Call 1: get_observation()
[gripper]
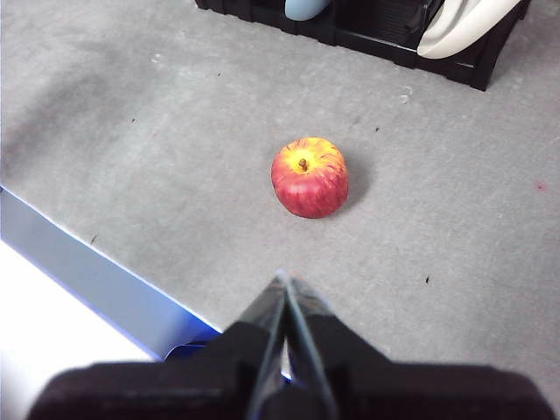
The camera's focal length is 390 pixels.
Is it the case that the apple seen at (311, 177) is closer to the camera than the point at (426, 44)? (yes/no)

yes

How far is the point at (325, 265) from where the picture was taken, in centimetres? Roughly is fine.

around 37 centimetres

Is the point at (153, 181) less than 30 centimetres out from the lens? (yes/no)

no

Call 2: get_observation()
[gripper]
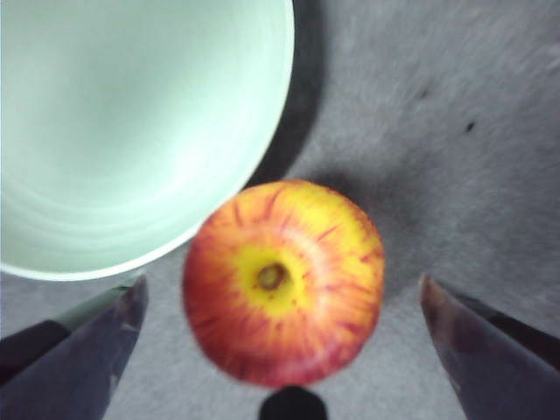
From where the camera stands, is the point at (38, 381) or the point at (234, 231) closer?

the point at (38, 381)

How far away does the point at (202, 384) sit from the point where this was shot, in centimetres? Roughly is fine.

around 19 centimetres

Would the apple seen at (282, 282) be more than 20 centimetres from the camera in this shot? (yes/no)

no

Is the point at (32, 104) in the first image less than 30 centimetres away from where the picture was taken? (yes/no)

no

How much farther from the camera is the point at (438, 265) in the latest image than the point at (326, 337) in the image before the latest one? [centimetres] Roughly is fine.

9 centimetres

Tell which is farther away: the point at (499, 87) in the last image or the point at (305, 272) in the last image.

the point at (499, 87) in the last image

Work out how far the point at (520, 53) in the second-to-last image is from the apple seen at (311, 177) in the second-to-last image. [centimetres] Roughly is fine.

around 28 centimetres

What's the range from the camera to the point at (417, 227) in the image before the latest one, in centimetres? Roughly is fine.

around 37 centimetres

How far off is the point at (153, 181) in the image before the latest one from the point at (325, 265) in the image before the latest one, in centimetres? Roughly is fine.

around 22 centimetres

